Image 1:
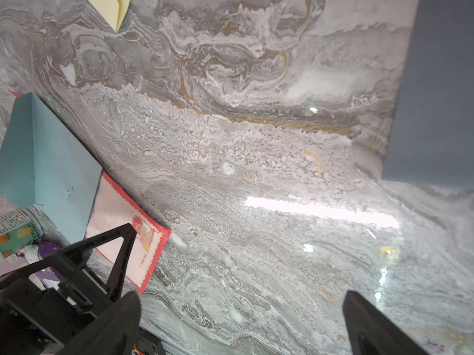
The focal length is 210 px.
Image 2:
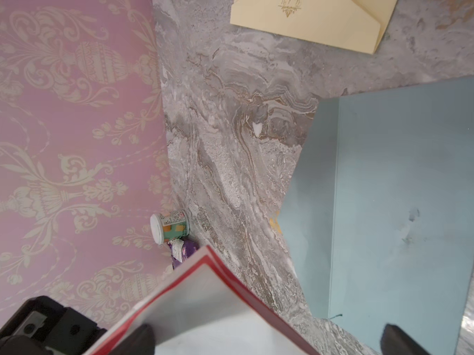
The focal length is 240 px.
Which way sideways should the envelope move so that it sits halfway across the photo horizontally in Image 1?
right
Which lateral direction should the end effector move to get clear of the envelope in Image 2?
left
